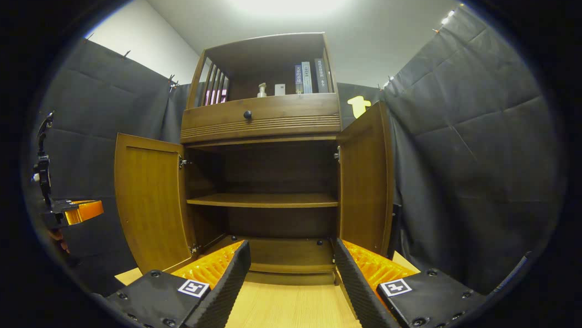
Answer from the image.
### Camera-to-surface at (176, 176) range? Use centimetres. Digits only.
53.3

### Please compute the straight-line distance between the surface at (294, 102) and the surface at (176, 176). Use centimetres. Digits only.
49.7

### Which is nearest the camera out of the surface at (236, 216) and the surface at (181, 223)?
surface at (181, 223)

### Give the depth of the surface at (300, 99) relative to the camera. Use centimetres. Digits only.
54.2

### Is the surface at (333, 270) further away from the camera than the surface at (275, 162)?
No.

### How far back from the lens is the surface at (294, 102)? Use centimetres. Digits only.
54.2

